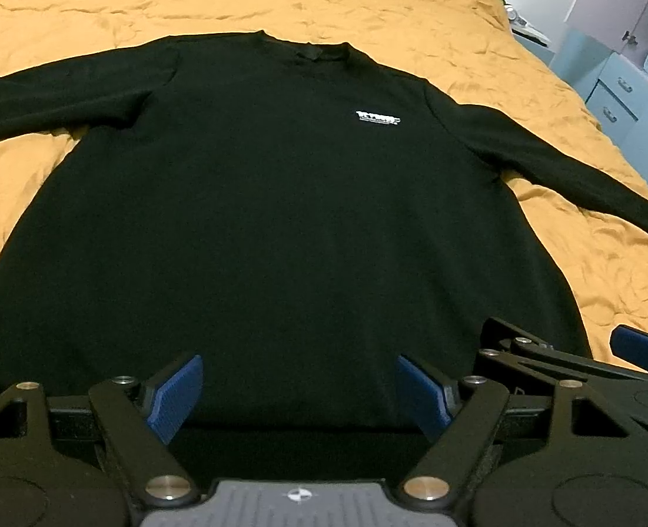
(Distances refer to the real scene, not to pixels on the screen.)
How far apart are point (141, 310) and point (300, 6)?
926 millimetres

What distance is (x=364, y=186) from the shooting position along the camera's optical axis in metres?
0.485

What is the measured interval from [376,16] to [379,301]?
951 millimetres

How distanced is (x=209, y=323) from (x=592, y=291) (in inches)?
17.63

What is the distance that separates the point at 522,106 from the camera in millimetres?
856

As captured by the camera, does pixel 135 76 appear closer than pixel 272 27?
Yes

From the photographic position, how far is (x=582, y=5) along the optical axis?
149.2 centimetres

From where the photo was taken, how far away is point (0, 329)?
0.265 metres

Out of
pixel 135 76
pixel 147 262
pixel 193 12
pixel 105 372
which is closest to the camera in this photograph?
pixel 105 372

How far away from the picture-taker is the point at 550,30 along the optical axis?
1.985 m

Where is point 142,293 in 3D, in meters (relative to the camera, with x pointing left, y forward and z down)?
(0.142, 0.326, 0.024)

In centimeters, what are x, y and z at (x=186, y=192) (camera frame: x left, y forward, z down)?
(13.3, 41.0, -6.9)

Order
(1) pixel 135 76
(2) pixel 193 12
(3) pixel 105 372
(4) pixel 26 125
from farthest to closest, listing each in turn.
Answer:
(2) pixel 193 12, (1) pixel 135 76, (4) pixel 26 125, (3) pixel 105 372

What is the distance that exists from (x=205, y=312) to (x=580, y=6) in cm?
210.2

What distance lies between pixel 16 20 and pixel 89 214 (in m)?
0.639

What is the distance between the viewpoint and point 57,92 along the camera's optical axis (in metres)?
0.477

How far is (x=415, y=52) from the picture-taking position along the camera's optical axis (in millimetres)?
892

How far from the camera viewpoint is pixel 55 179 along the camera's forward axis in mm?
378

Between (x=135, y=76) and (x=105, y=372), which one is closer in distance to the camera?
(x=105, y=372)

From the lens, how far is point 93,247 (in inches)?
13.40

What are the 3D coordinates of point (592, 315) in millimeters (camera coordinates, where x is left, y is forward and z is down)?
(-314, 442, 61)

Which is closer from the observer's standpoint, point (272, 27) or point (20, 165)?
point (20, 165)

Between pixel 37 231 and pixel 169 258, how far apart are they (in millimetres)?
128
